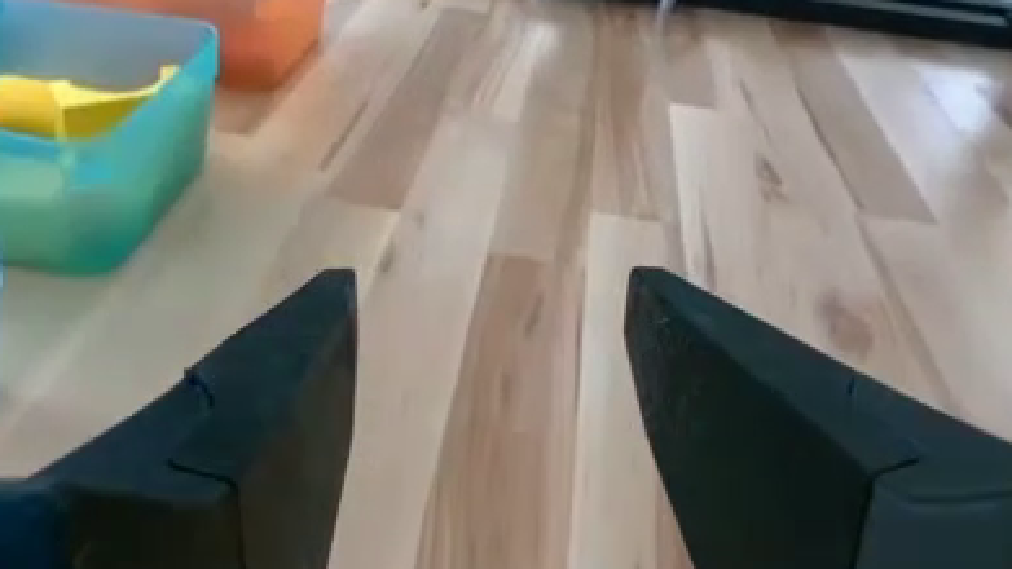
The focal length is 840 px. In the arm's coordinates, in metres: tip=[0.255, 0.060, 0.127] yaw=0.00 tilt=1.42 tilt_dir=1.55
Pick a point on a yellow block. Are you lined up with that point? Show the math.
Yellow block: pixel (63, 102)
Where the gripper would land if lowered vertically: below the picture
Error right in the picture ~ -0.160 m
Error up in the picture ~ 0.242 m
Picture right, in the arm's axes = (cos(yaw), sin(yaw)) = (cos(0.00), sin(0.00)) = (1.000, 0.000)
Picture up, in the arm's axes = (-sin(yaw), cos(yaw)) = (0.000, 1.000)
Move = error right * picture right + error up * picture up = -0.160 * (1.000, 0.000) + 0.242 * (0.000, 1.000) = (-0.160, 0.242) m
Target = tip + move = (0.255, 0.060) + (-0.160, 0.242) = (0.095, 0.302) m
Length of the move = sqrt((-0.160)**2 + 0.242**2) = 0.290 m
Lined up (within 0.02 m)? 0.290 >= 0.02, so no
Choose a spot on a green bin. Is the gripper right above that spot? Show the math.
Green bin: pixel (89, 184)
Where the gripper would land if lowered vertically: below the picture
Error right in the picture ~ -0.127 m
Error up in the picture ~ 0.179 m
Picture right, in the arm's axes = (cos(yaw), sin(yaw)) = (cos(0.00), sin(0.00)) = (1.000, 0.000)
Picture up, in the arm's axes = (-sin(yaw), cos(yaw)) = (0.000, 1.000)
Move = error right * picture right + error up * picture up = -0.127 * (1.000, 0.000) + 0.179 * (0.000, 1.000) = (-0.127, 0.179) m
Target = tip + move = (0.255, 0.060) + (-0.127, 0.179) = (0.128, 0.239) m
Length of the move = sqrt((-0.127)**2 + 0.179**2) = 0.219 m
Lined up (within 0.02 m)? 0.219 >= 0.02, so no
